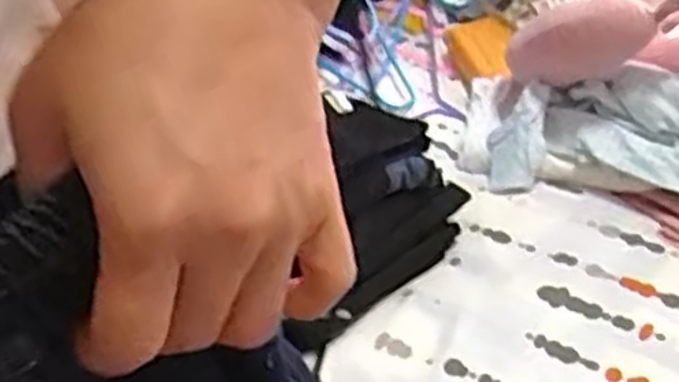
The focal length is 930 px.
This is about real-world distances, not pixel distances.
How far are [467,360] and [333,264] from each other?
0.477 metres

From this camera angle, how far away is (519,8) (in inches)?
46.32

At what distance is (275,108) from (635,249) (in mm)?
679

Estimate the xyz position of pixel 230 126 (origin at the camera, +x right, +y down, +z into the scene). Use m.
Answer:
(-0.027, -0.016, 0.250)

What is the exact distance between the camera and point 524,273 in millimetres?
824

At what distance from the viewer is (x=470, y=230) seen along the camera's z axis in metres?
0.872

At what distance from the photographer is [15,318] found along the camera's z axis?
0.265 m

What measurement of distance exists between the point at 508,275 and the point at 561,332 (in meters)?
0.082

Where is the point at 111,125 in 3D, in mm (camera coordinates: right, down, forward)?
(-55, -15, 243)

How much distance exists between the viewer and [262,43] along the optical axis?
0.860ft

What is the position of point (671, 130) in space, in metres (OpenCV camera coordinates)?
(0.327, -0.060, 0.895)

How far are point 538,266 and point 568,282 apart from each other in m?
0.033

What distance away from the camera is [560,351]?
0.751m

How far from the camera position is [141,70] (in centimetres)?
24.5

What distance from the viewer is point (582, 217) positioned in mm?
912

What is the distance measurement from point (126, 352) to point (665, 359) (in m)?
0.591

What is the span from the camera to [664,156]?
0.894 m
